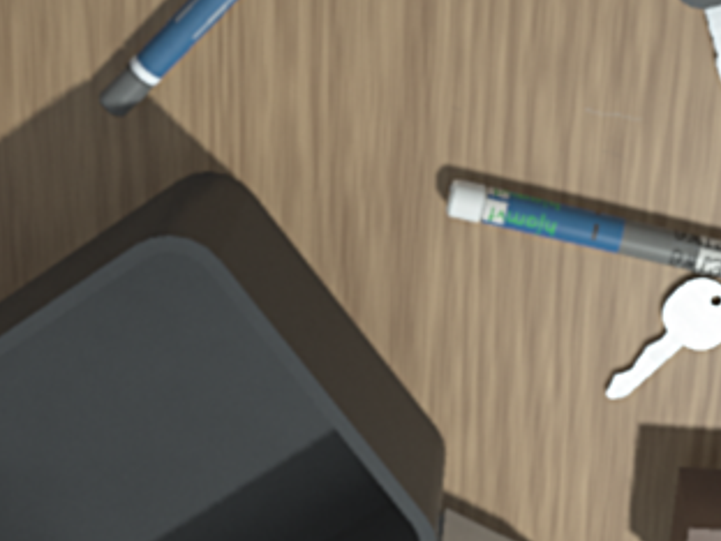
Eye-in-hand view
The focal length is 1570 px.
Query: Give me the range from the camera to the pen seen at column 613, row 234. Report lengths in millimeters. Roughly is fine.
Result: 404 mm
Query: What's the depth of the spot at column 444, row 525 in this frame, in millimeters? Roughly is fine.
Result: 442 mm
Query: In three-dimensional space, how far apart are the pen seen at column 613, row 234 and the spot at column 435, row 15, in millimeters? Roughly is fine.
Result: 73 mm
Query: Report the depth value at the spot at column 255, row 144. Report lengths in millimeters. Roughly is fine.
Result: 415 mm
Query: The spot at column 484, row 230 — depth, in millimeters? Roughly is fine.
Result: 417 mm
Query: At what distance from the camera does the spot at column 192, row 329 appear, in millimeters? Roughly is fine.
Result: 434 mm
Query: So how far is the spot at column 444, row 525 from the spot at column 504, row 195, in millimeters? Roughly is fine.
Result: 99 mm
